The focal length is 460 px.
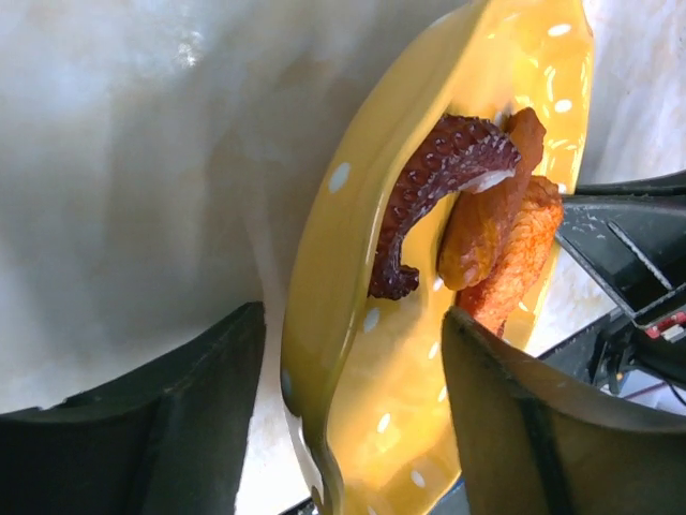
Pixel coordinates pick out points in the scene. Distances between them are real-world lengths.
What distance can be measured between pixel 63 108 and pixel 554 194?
0.553 ft

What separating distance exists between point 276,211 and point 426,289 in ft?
0.201

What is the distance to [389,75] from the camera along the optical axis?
0.361 ft

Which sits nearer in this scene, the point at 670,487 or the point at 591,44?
the point at 670,487

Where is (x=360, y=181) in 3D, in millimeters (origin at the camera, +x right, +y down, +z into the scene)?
(4, -16, 98)

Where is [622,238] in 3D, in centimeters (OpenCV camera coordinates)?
(14.0, -0.9, 23.0)

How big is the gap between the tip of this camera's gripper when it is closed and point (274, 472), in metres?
0.083

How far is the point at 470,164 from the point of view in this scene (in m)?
0.127

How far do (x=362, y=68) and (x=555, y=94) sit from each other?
0.090 meters

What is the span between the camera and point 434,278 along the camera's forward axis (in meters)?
0.171

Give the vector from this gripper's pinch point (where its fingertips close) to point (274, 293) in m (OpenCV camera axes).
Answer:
(-0.024, -0.007, 0.006)

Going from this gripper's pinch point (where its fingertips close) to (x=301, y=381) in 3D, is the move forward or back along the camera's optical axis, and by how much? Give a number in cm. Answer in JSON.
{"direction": "back", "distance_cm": 4.7}

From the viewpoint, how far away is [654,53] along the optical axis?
291 mm

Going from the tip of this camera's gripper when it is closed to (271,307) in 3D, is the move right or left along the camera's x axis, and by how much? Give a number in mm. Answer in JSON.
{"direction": "left", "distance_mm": 26}

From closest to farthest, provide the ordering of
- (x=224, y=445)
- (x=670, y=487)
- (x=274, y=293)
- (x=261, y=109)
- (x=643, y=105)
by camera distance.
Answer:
(x=670, y=487), (x=224, y=445), (x=261, y=109), (x=274, y=293), (x=643, y=105)

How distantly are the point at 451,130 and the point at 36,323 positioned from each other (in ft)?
0.374

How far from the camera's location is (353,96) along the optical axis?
0.148 m

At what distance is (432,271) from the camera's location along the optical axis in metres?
0.169

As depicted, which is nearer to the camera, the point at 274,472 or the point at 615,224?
the point at 274,472

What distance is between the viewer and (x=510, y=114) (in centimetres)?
17.1

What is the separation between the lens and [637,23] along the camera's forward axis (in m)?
0.261

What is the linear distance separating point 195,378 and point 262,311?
0.056 m

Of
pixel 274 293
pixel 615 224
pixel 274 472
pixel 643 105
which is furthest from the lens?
pixel 643 105

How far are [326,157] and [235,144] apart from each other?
3.2cm

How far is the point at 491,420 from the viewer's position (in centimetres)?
9.0

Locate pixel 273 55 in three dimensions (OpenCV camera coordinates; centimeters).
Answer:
(-1.9, -5.5, 12.7)

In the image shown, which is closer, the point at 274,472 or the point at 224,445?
the point at 224,445
